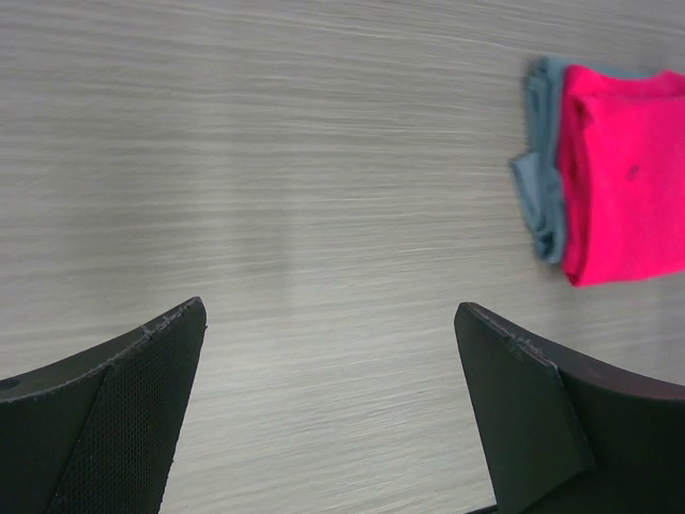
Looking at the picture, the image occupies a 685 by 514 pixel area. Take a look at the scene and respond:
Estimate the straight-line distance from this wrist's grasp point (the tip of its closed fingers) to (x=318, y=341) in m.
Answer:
0.244

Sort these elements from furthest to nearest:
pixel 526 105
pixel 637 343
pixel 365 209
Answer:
pixel 637 343, pixel 526 105, pixel 365 209

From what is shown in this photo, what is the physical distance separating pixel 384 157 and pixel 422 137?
4.7 centimetres

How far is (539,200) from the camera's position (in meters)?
0.465

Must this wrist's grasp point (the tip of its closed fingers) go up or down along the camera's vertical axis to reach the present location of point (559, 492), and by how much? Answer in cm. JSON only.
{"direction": "down", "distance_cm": 2.8}

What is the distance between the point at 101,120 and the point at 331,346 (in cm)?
26.8

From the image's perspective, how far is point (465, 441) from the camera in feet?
1.440

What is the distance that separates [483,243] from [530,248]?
0.064m

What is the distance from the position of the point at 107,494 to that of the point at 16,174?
0.317m

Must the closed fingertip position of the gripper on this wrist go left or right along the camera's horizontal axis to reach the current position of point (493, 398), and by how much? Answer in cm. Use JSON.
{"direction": "right", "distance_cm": 4.5}

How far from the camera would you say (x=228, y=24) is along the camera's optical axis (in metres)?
0.358

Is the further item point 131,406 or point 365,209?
point 365,209

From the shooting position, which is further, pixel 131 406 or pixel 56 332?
pixel 56 332

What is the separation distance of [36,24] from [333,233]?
0.280 meters

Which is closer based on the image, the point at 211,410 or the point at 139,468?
the point at 139,468

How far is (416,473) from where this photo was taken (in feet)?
1.378

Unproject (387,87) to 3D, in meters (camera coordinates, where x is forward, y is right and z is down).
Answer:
(0.408, 0.043, -0.168)

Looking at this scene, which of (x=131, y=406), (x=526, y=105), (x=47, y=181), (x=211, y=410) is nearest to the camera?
(x=131, y=406)

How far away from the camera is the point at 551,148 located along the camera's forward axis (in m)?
0.454

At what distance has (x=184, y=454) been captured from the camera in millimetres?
347

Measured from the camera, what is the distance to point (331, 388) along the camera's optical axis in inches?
15.35

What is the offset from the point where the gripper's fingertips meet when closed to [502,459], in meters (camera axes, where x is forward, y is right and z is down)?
(-0.039, 0.045, 0.035)

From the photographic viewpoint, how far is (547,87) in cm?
44.9

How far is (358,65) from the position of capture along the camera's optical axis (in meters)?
0.397

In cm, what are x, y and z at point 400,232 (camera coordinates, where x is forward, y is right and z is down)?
(41.3, 5.6, -2.6)

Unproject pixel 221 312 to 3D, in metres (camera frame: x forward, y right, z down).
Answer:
(0.357, -0.104, 0.045)

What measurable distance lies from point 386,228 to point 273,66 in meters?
0.179
